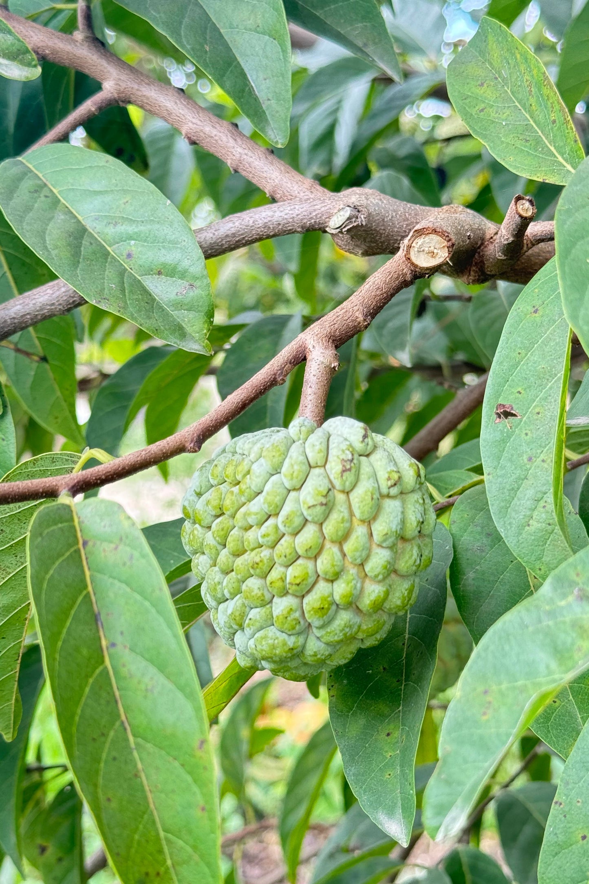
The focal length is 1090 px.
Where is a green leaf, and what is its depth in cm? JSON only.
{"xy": [391, 703], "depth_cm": 35.6}
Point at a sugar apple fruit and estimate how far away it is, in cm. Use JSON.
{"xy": [307, 543], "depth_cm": 33.0}
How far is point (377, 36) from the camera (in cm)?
47.5
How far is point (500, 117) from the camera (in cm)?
38.7
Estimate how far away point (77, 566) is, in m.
0.317
